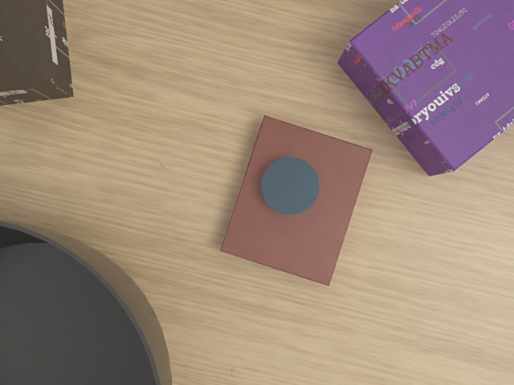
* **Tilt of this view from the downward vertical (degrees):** 2 degrees
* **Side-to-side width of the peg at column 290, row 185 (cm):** 2.7 cm
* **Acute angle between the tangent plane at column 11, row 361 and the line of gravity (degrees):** 90 degrees
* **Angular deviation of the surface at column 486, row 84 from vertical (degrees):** 90 degrees
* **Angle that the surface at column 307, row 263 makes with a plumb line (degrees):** 90 degrees
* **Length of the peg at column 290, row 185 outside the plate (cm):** 0.6 cm
